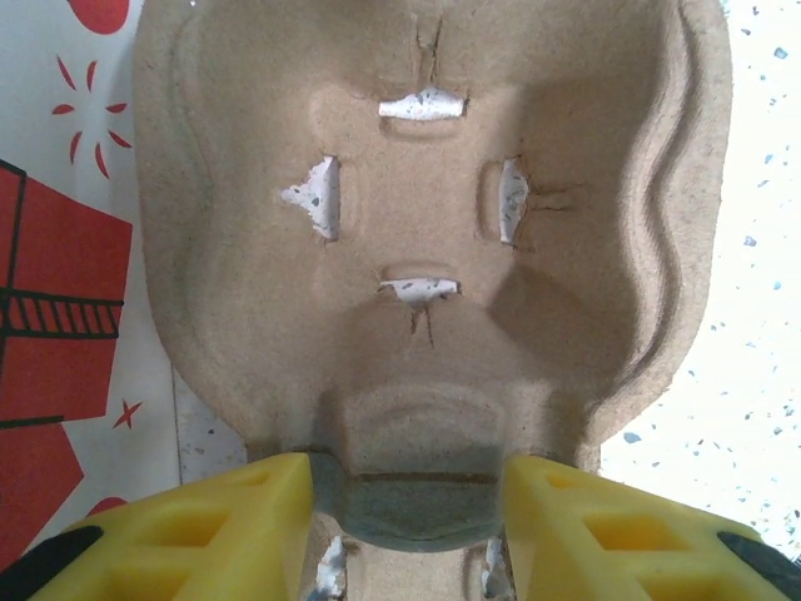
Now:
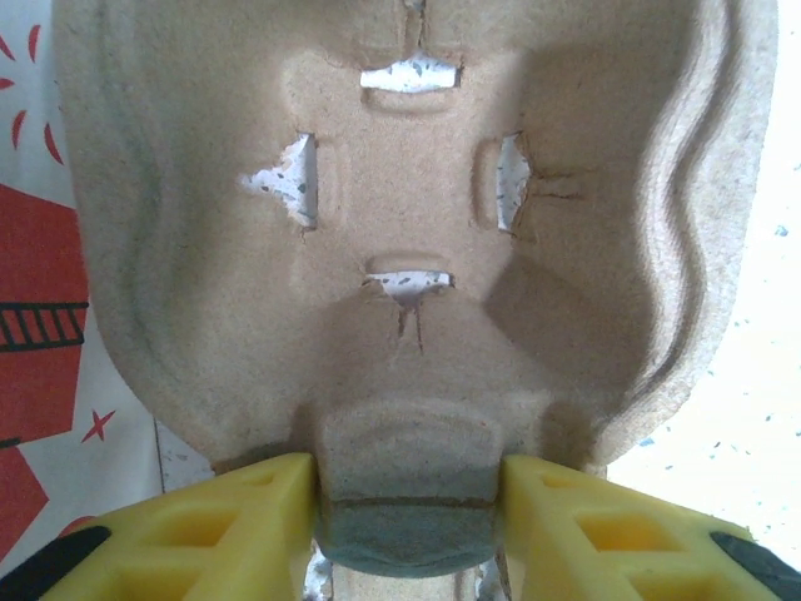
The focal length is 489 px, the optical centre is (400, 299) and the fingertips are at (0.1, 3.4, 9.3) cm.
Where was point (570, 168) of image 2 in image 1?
[562, 184]
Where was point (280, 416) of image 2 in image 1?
[305, 402]
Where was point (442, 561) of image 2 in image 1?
[451, 535]
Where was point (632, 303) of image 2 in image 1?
[619, 299]
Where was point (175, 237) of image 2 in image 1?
[222, 237]
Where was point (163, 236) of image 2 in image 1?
[212, 236]
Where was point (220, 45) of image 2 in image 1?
[262, 79]
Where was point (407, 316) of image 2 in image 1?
[419, 316]
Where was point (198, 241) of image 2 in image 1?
[240, 242]
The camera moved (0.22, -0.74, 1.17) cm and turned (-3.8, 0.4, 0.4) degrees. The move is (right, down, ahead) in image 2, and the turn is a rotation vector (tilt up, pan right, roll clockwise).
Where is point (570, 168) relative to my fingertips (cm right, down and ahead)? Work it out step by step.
In image 1: (562, 184)
Lens distortion: small
Corrected for the turn = (562, 184) rotated by (3.8, -0.4, -0.4) degrees = (560, 148)
Disparity in y = 148 - 168 = -20 px
Pixels from centre = 148 - 299 = -151 px
Depth = (focal length * move down - pixels from centre * move ahead) / disparity = (489 * (-0.74) - (-151) * 1.17) / (-20) = (-361.86 - (-176.67)) / (-20) = -185.19 / (-20) = 9.3 cm
Right of the camera = (x - centre x) * depth / focal length = (570 - 400) * 9.3 / 489 = 3.2 cm
Down from the camera = (y - centre y) * depth / focal length = (168 - 299) * 9.3 / 489 = -2.5 cm
From the fingertips = (right, down, depth) - fingertips = (3.2, -2.5, 9.3) - (0.1, 3.4, 9.3) = (3.1, -5.9, 0.0) cm
Between the fingers? no
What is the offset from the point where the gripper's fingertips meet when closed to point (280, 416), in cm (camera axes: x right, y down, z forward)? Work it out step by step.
In image 1: (305, 402)
Lens distortion: small
Corrected for the turn = (305, 402) rotated by (3.8, -0.4, -0.4) degrees = (303, 369)
Disparity in y = 369 - 416 = -47 px
Pixels from centre = 369 - 299 = 70 px
Depth = (focal length * move down - pixels from centre * move ahead) / disparity = (489 * (-0.74) - 70 * 1.17) / (-47) = (-361.86 - 81.9) / (-47) = -443.76 / (-47) = 9.4 cm
Right of the camera = (x - centre x) * depth / focal length = (280 - 400) * 9.4 / 489 = -2.3 cm
Down from the camera = (y - centre y) * depth / focal length = (416 - 299) * 9.4 / 489 = 2.2 cm
From the fingertips = (right, down, depth) - fingertips = (-2.3, 2.2, 9.4) - (0.1, 3.4, 9.3) = (-2.4, -1.2, 0.1) cm
Between the fingers? maybe
